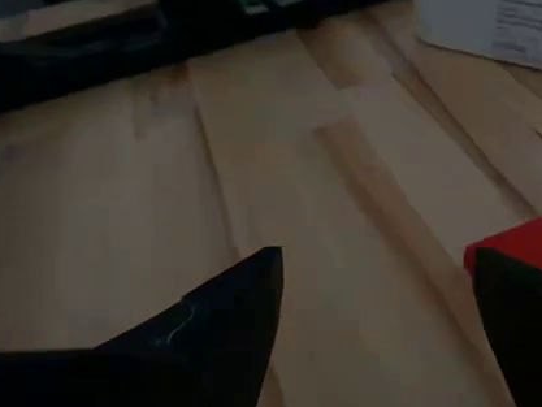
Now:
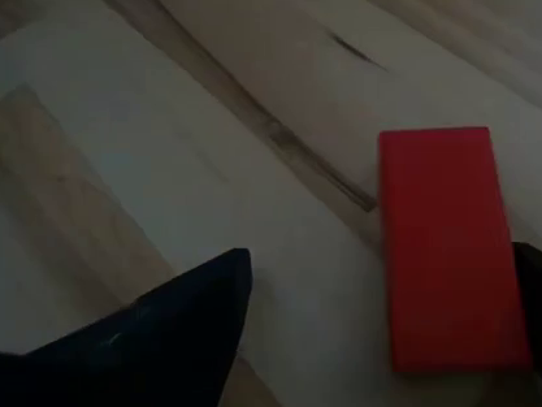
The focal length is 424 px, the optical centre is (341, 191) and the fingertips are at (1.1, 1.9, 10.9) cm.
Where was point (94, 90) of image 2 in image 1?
[390, 128]
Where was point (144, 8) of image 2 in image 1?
[422, 91]
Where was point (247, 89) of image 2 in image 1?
[480, 147]
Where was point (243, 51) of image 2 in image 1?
[480, 127]
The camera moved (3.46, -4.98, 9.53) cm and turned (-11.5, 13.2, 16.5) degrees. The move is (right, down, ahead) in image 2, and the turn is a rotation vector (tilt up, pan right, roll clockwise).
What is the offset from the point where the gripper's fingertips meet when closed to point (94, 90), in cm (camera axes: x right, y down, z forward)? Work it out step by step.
Match in image 1: (390, 128)
Lens distortion: small
Without the rotation = (390, 128) rotated by (11.5, -13.2, -16.5) degrees = (259, 40)
Disparity in x = 259 - 94 = 165 px
Pixels from centre = 259 - 341 = -82 px
Depth = (focal length × move right - pixels from centre × move ahead) / disparity = (424 × 3.46 - (-82) × 9.53) / 165 = (1467.04 - (-781.46)) / 165 = 2248.5 / 165 = 13.6 cm
Right of the camera = (x - centre x) × depth / focal length = (94 - 341) × 13.6 / 424 = -7.9 cm
Down from the camera = (y - centre y) × depth / focal length = (90 - 191) × 13.6 / 424 = -3.2 cm
Offset = (right, down, depth) - fingertips = (-7.9, -3.2, 13.6) - (1.1, 1.9, 10.9) = (-9.0, -5.1, 2.7) cm
Would the fingertips close on that exact spot? no
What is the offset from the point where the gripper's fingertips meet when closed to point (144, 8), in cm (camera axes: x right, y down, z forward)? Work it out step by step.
Match in image 1: (422, 91)
Lens distortion: small
Without the rotation = (422, 91) rotated by (11.5, -13.2, -16.5) degrees = (280, -9)
Disparity in x = 280 - 144 = 136 px
Pixels from centre = 280 - 341 = -61 px
Depth = (focal length × move right - pixels from centre × move ahead) / disparity = (424 × 3.46 - (-61) × 9.53) / 136 = (1467.04 - (-581.33)) / 136 = 2048.37 / 136 = 15.1 cm
Right of the camera = (x - centre x) × depth / focal length = (144 - 341) × 15.1 / 424 = -7.0 cm
Down from the camera = (y - centre y) × depth / focal length = (8 - 191) × 15.1 / 424 = -6.5 cm
Offset = (right, down, depth) - fingertips = (-7.0, -6.5, 15.1) - (1.1, 1.9, 10.9) = (-8.1, -8.4, 4.2) cm
Would the fingertips close on that exact spot? no
